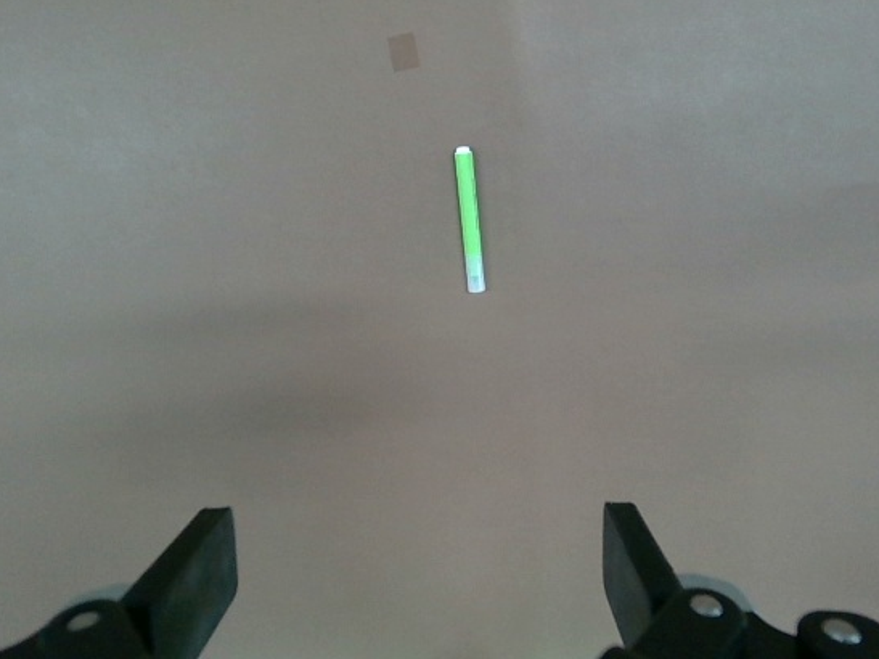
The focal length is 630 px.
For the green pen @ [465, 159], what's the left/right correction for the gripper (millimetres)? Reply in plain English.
The lateral shift required before the jaws line up with the green pen @ [465, 159] is 13 mm to the right.

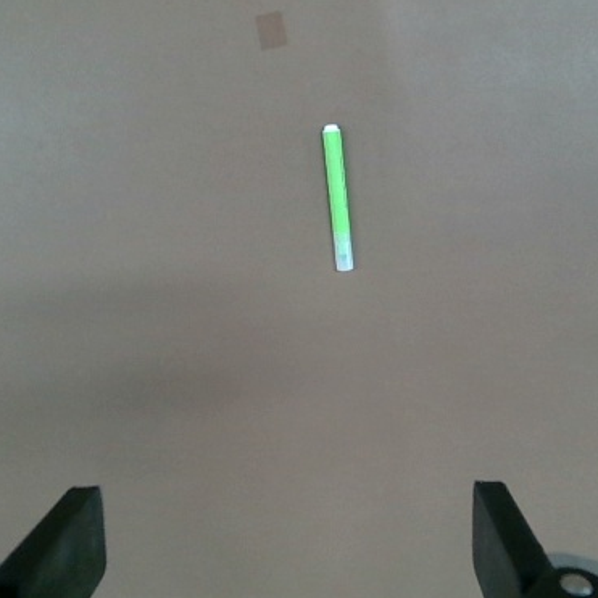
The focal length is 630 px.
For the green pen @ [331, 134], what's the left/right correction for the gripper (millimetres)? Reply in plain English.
The lateral shift required before the jaws line up with the green pen @ [331, 134] is 10 mm to the right.

